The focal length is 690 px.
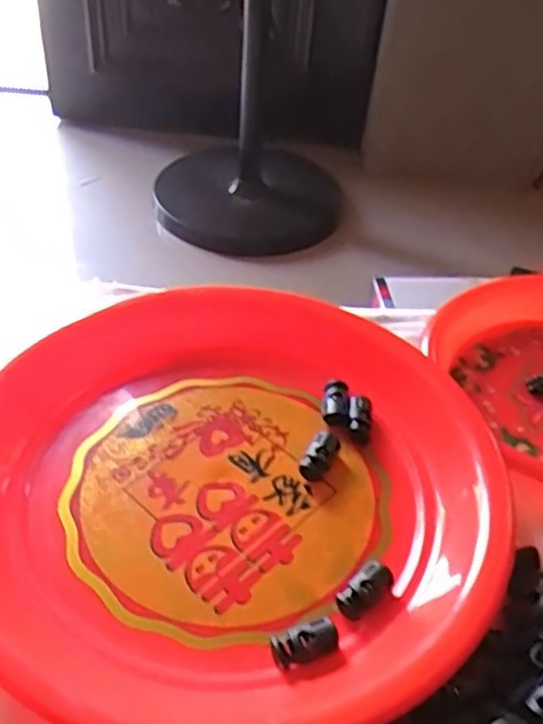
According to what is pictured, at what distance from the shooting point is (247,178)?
4.748ft

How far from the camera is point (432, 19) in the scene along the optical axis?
1378mm

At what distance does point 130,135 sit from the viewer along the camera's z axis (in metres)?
1.70

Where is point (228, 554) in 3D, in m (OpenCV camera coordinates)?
(-0.020, 0.088, 0.310)

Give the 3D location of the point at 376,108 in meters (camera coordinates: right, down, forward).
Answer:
(0.220, -0.531, 1.503)

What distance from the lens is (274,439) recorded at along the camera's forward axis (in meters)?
0.36

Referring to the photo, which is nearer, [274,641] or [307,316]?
[274,641]

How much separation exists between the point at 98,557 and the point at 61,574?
17 mm

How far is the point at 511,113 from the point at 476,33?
174 millimetres

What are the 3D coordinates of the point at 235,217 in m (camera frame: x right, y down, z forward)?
(-0.076, -0.301, 1.475)

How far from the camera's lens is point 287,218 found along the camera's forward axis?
153.9 centimetres

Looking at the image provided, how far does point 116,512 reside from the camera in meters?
0.32

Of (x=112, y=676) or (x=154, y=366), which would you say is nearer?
(x=112, y=676)

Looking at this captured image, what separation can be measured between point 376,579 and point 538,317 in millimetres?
221

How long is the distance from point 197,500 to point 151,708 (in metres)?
0.10

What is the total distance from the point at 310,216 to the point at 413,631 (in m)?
1.36

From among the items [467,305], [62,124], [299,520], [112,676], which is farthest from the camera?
[62,124]

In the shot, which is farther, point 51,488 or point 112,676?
point 51,488

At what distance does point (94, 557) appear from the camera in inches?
12.07

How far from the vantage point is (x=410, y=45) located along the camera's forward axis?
141.4cm

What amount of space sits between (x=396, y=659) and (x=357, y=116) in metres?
1.57

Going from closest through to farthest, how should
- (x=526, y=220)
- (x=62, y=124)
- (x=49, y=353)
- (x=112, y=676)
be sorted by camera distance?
(x=112, y=676)
(x=49, y=353)
(x=526, y=220)
(x=62, y=124)

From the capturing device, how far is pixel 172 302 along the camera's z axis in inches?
16.01
